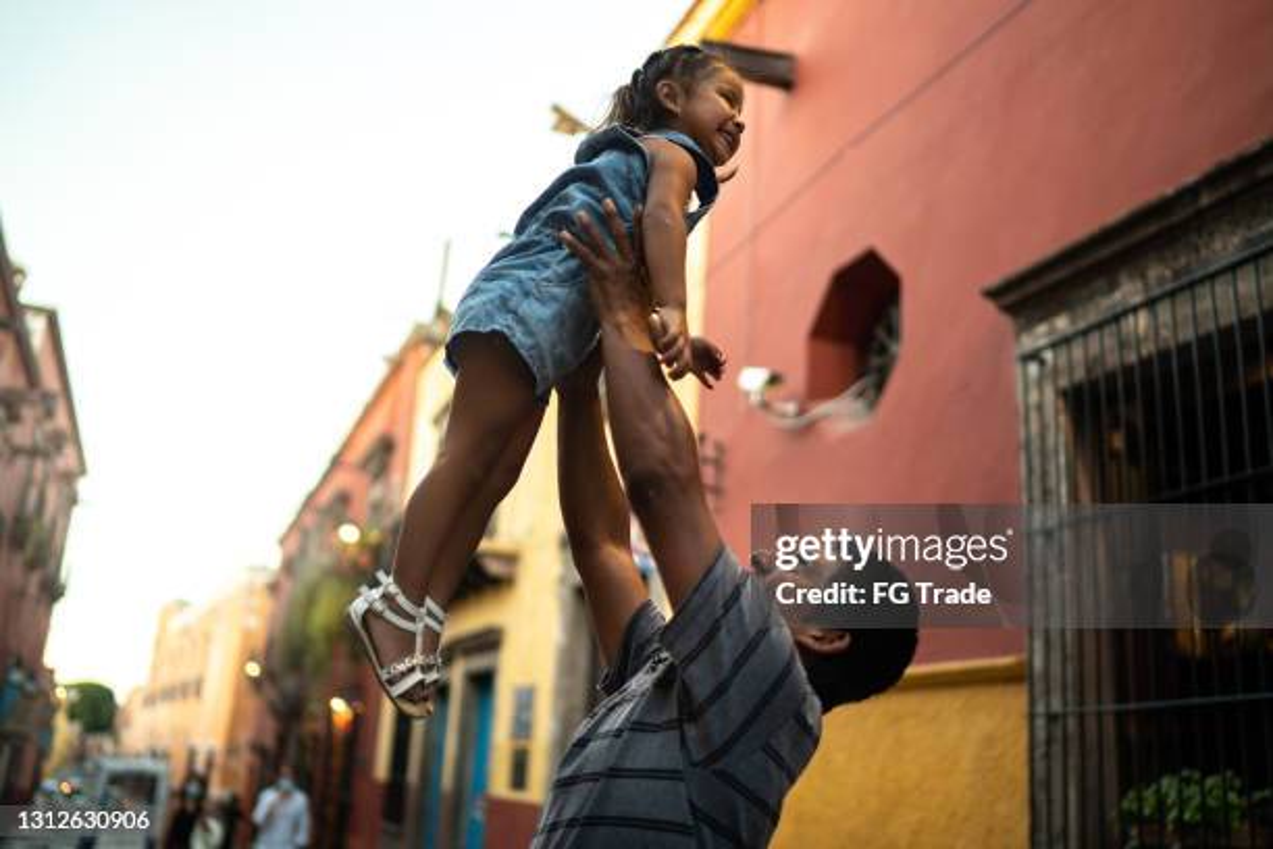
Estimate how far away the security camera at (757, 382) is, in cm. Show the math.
Opposite edges: (736, 379), (783, 379)
Real span ≈ 29.1 cm
Apparent span = 783 − 736 = 47 px
Focal length ≈ 1200 px
Depth = focal length × real span ÷ apparent span = 1200 × 29.1 ÷ 47 = 743.0 cm
